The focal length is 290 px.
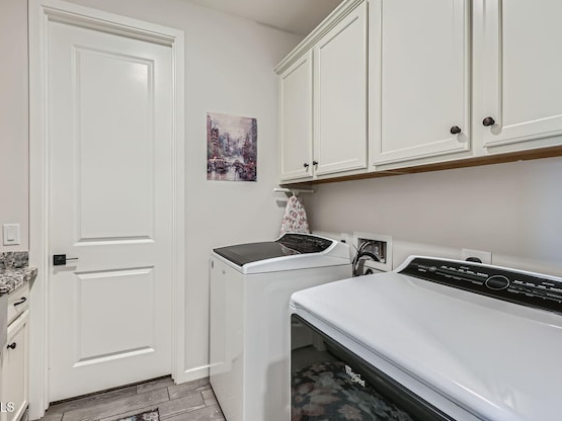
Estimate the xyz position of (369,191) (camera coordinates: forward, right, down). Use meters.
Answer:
(1.79, 0.53, -0.12)

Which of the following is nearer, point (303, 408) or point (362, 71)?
point (303, 408)

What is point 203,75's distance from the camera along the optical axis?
198 cm

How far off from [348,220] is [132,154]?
1501 mm

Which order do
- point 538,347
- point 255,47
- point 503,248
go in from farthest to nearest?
point 255,47 → point 503,248 → point 538,347

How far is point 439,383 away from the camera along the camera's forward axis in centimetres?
58

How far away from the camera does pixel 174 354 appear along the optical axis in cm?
192

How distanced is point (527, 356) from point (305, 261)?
96 centimetres

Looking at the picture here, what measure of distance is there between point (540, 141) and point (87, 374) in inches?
97.1

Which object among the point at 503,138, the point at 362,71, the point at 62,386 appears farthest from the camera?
the point at 62,386

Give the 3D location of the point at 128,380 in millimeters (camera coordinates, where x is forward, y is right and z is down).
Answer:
(1832, -1017, 1124)

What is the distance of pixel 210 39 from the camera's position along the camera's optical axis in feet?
6.54

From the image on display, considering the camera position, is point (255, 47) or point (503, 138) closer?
point (503, 138)

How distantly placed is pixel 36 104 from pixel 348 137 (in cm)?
175

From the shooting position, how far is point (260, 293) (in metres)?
1.40

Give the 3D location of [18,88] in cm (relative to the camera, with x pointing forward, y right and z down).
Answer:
(151, -146, -68)

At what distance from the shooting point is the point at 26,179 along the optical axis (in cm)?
152

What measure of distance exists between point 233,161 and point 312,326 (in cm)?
142

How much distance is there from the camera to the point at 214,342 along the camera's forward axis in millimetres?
1811

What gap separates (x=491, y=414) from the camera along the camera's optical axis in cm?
50

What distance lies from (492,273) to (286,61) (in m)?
1.79

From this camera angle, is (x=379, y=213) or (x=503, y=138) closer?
(x=503, y=138)

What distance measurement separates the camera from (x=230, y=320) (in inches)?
60.6
